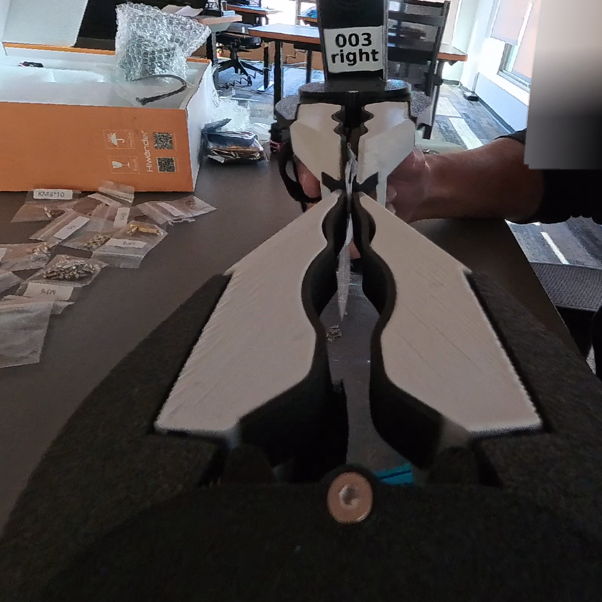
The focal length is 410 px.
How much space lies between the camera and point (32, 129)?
1.252 ft

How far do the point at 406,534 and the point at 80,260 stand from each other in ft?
1.106

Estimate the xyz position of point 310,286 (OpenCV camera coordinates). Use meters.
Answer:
(0.003, -0.004, 0.093)

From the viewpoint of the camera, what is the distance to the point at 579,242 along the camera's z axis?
190.9 cm

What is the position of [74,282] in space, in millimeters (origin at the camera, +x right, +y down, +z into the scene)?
(-157, -18, 318)

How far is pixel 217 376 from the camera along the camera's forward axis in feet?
0.253

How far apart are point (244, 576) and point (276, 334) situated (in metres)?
0.039

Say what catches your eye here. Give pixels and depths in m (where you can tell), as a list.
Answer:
- clear plastic bag (345, 274)
- dark table (212, 222): 0.395 m

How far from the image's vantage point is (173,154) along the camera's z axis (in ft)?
1.335

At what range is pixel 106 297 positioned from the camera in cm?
30.7

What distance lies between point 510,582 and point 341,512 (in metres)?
0.020

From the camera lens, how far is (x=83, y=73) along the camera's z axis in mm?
550

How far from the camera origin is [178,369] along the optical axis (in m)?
0.079

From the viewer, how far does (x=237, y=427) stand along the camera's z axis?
0.070 meters

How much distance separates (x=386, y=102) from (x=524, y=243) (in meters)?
1.988
